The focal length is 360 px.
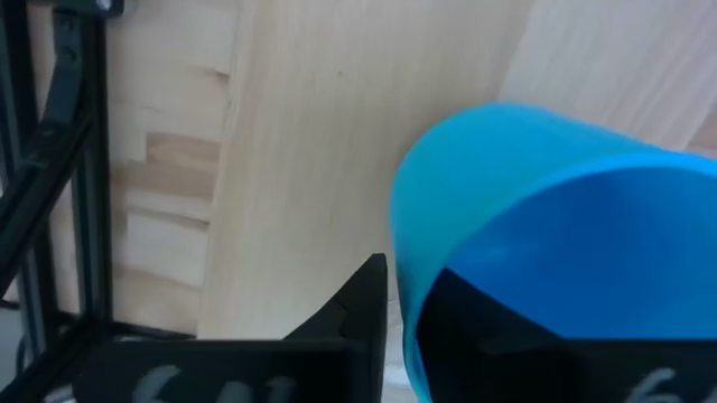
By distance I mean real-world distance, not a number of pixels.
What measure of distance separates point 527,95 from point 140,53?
0.280 m

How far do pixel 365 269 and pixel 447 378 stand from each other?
0.103 feet

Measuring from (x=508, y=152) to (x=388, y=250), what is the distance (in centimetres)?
9.1

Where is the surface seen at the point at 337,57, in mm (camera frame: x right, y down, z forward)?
(-10, -58, 142)

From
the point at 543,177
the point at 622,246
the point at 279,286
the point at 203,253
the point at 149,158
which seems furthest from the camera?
the point at 203,253

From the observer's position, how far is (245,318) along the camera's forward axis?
194 mm

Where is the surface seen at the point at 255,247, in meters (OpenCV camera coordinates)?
(-0.052, 0.021, 0.177)

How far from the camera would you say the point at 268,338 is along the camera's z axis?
0.661 ft

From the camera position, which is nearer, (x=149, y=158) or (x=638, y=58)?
(x=638, y=58)

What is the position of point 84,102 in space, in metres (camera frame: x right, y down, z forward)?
(-0.205, -0.076, 0.265)

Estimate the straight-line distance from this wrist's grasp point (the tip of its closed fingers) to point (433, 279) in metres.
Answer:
0.031

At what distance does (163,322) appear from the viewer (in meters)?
0.384

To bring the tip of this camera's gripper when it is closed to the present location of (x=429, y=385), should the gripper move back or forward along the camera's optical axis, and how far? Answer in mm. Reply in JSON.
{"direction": "back", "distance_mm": 26}

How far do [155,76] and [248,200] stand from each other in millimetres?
189

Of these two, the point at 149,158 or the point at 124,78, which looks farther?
the point at 149,158

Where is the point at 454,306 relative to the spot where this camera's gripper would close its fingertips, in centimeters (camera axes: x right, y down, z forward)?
(0.8, 0.1, -3.8)

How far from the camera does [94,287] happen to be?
351 mm

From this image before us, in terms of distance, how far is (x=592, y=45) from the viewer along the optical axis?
14.2cm

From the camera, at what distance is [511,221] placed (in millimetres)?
154

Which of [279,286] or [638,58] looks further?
[279,286]

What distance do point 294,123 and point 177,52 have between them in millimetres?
187

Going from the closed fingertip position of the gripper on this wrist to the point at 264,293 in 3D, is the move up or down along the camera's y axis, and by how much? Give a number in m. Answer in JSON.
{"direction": "down", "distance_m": 0.027}

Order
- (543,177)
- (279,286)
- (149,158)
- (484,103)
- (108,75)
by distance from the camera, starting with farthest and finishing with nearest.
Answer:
(149,158) > (108,75) > (279,286) > (484,103) > (543,177)

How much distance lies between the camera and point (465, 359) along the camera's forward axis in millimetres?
62

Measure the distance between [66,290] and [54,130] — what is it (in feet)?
0.631

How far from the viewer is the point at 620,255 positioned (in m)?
0.131

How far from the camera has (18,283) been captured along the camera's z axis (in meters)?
0.339
